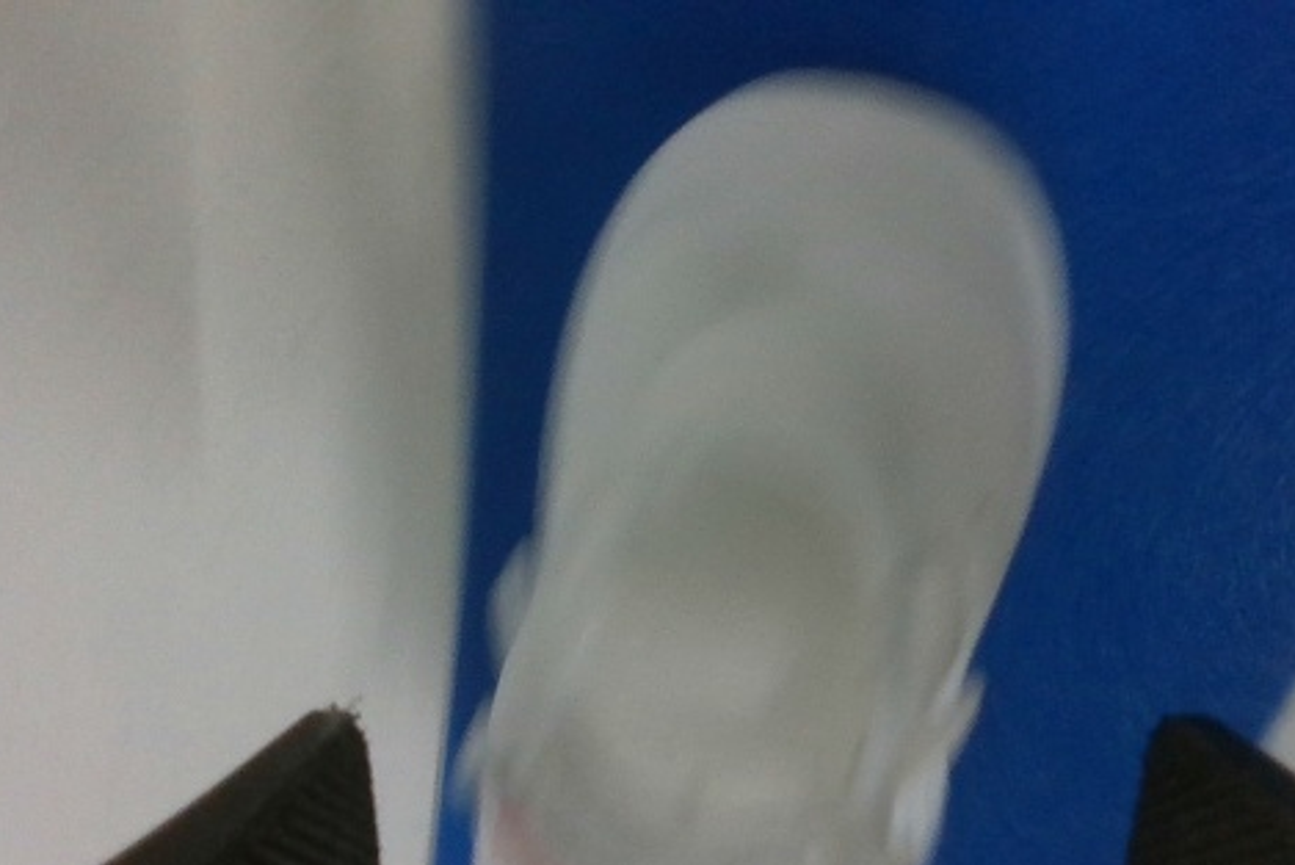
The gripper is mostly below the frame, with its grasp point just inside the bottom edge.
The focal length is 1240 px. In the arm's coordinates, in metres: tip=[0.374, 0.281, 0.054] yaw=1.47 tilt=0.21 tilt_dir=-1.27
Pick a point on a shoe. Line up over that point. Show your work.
Shoe: pixel (757, 526)
Where the gripper would land: (788, 618)
Gap right in the picture: about -0.004 m
Gap up in the picture: about 0.012 m
Picture right, in the arm's axes = (cos(yaw), sin(yaw)) = (cos(1.47), sin(1.47)) = (0.101, 0.995)
Picture up, in the arm's axes = (-sin(yaw), cos(yaw)) = (-0.995, 0.101)
Move = gap right * picture right + gap up * picture up = -0.004 * (0.101, 0.995) + 0.012 * (-0.995, 0.101) = (-0.012, -0.003) m
New position = tip + move = (0.374, 0.281) + (-0.012, -0.003) = (0.362, 0.278) m
Length of the move = sqrt((-0.012)^2 + (-0.003)^2) = 0.012 m
Lined up before moving (within 0.02 m)? 0.012 < 0.02, so yes
